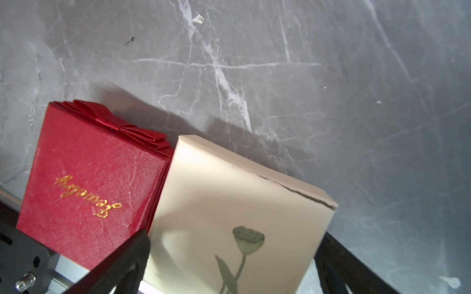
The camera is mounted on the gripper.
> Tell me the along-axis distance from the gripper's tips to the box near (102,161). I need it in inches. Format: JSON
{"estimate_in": 0.8}
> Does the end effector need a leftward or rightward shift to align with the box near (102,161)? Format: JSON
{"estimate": "left"}
